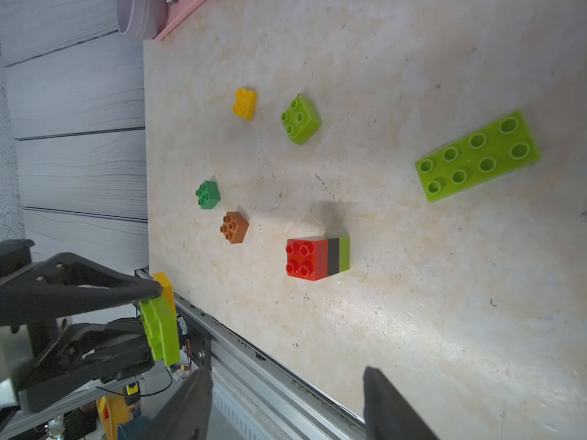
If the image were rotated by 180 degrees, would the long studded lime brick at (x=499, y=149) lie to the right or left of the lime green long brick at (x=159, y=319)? Left
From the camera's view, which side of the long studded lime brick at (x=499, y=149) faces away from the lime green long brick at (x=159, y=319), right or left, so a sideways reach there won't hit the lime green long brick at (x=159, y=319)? Right
